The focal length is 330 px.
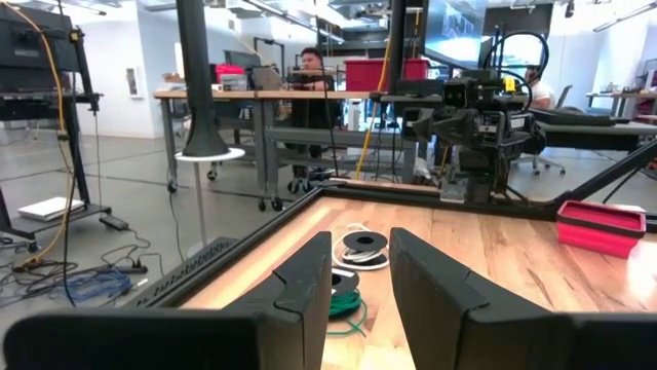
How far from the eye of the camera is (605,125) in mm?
942

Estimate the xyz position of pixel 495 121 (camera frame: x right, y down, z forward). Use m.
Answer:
(0.278, -0.112, 0.560)

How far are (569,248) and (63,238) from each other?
2821 mm

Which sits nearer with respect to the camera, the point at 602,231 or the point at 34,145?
the point at 602,231

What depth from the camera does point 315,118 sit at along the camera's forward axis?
295.2 cm

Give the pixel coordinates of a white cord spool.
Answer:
[361,245]

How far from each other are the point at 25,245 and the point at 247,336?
288.4 centimetres

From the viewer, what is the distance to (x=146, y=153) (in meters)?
4.771

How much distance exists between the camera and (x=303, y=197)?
75.2 centimetres

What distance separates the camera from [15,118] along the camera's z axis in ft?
6.735

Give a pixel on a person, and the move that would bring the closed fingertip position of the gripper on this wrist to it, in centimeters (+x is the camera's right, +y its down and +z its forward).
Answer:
(311, 63), offset (-20.2, -123.8, 313.5)

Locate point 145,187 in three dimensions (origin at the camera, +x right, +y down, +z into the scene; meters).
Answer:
(-1.925, -0.006, 3.426)

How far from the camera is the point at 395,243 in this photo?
9.7 centimetres

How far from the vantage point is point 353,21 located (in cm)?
491.9

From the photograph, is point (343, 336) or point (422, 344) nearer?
point (422, 344)

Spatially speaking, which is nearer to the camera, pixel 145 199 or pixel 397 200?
pixel 397 200

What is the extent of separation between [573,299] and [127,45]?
6.534 metres

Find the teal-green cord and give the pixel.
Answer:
[347,301]

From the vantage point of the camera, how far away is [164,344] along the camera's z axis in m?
0.034

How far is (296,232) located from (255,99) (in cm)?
229.4
